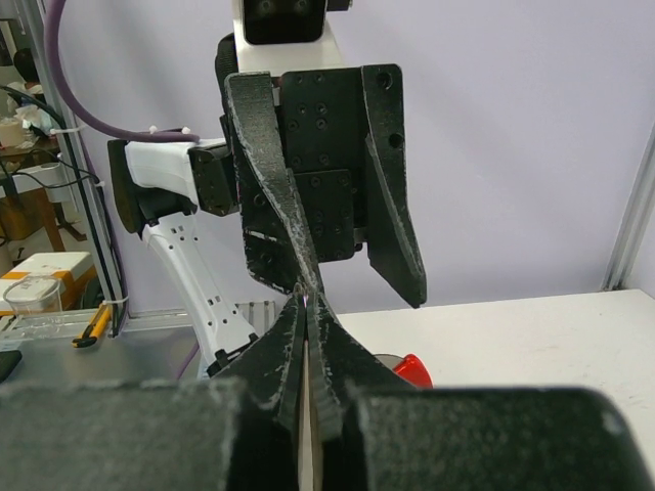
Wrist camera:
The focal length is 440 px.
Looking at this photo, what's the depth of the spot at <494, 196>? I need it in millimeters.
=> Roughly 841 mm
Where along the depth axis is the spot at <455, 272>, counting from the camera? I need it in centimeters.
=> Roughly 90.5 cm
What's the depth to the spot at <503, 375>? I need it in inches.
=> Roughly 27.4 in
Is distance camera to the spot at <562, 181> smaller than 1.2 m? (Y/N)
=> Y
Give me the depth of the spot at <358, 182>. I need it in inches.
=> Roughly 9.4 in
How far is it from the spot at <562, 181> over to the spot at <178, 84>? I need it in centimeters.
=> Roughly 70.6 cm
